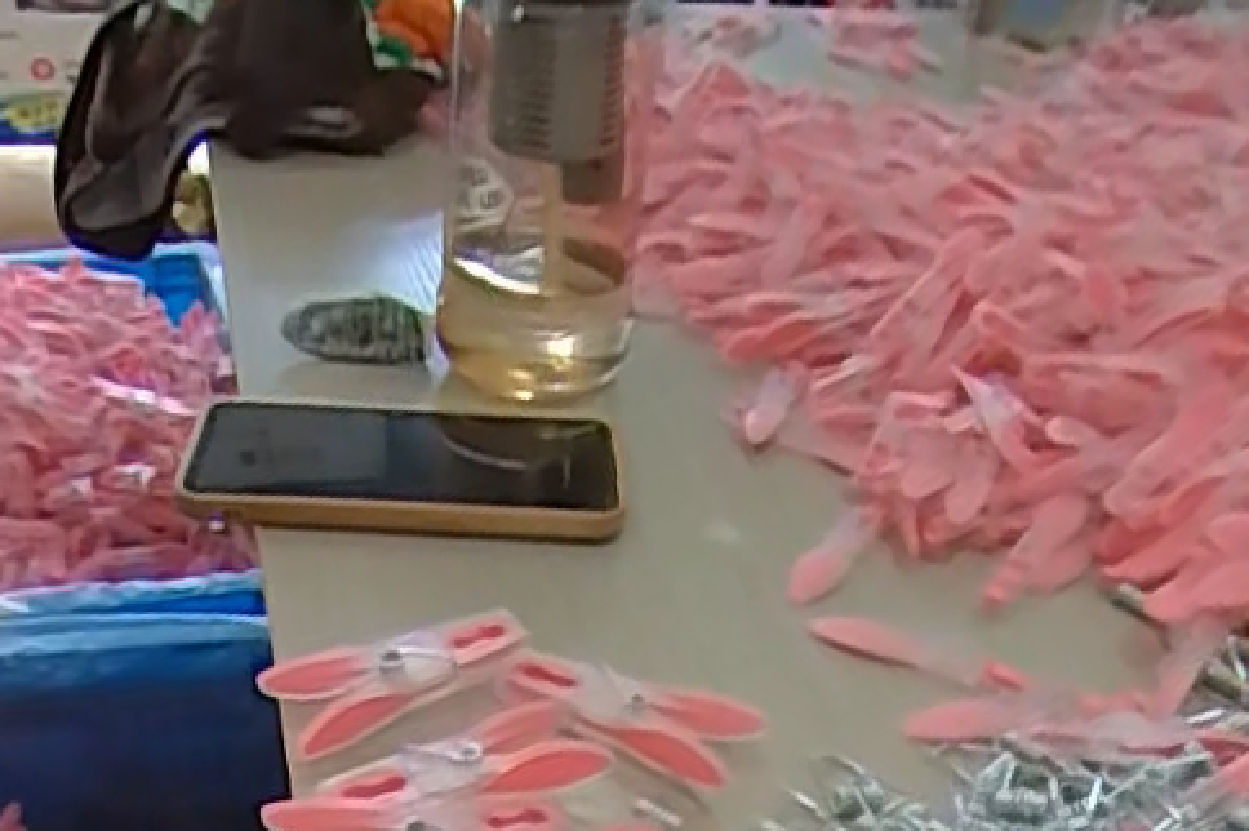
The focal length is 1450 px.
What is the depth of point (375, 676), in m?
0.422
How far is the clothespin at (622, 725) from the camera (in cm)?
43.0
